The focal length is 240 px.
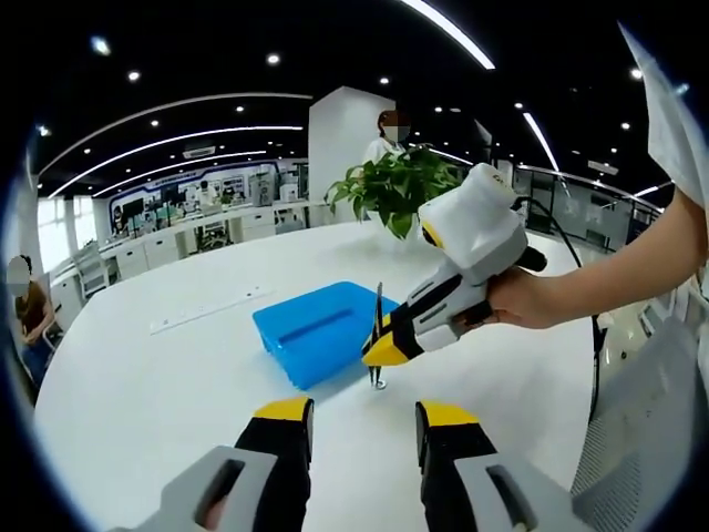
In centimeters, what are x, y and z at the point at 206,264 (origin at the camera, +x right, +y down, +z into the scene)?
(-53.9, -7.8, 64.5)

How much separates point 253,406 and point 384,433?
0.471 ft

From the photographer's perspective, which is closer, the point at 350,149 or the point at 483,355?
the point at 483,355

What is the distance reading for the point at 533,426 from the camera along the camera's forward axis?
0.561ft

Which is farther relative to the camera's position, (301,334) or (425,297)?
(301,334)

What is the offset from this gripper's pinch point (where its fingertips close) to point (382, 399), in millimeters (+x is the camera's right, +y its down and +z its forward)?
(13, 62, 115)

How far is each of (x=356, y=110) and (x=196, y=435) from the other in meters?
3.461

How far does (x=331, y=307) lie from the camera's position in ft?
1.215

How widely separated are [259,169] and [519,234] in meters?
5.511

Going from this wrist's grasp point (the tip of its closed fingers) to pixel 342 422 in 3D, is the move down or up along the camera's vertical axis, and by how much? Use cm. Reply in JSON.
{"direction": "down", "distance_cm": 7.5}

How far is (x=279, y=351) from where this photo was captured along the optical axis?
22.5cm

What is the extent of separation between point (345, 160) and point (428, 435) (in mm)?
3228

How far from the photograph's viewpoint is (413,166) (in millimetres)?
598

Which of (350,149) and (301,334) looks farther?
(350,149)

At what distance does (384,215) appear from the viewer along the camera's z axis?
24.56 inches

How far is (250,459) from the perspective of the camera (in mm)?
51

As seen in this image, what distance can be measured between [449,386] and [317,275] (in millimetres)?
398

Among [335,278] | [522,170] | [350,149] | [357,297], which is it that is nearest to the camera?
[357,297]

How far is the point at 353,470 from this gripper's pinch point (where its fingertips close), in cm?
10.7

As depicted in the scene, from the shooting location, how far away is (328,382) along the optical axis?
251 mm

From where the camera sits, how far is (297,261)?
0.644 metres

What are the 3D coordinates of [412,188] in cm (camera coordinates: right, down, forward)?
(12.1, -26.4, 57.9)

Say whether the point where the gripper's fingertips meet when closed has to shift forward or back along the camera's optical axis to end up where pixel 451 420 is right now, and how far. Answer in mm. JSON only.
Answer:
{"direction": "back", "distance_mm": 32}

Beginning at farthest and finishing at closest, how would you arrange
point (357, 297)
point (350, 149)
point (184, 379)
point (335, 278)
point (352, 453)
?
point (350, 149) → point (335, 278) → point (357, 297) → point (184, 379) → point (352, 453)

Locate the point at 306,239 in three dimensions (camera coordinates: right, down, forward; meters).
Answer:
(-0.237, -0.184, 0.872)

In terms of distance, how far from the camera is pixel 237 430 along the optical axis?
0.177m

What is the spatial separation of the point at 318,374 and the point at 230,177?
5.393 m
